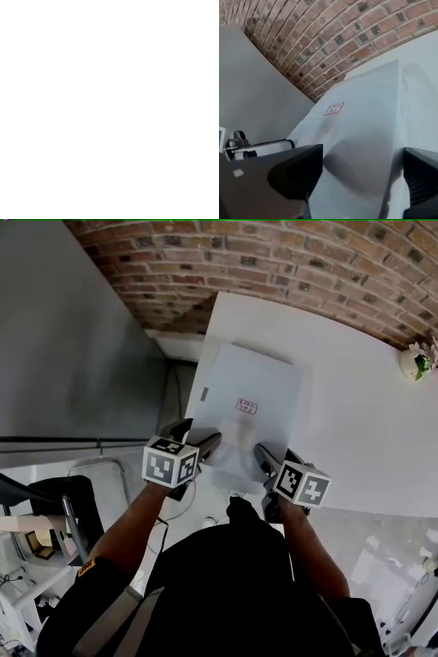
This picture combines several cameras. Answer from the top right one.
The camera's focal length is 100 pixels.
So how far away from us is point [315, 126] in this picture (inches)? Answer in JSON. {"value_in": 5.9}
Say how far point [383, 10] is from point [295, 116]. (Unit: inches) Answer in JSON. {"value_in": 27.1}
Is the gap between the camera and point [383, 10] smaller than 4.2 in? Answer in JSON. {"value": false}
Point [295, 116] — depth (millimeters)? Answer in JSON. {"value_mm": 633}
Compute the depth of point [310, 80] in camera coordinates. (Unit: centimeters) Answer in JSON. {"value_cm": 69.3}
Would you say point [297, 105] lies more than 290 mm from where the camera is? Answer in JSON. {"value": true}
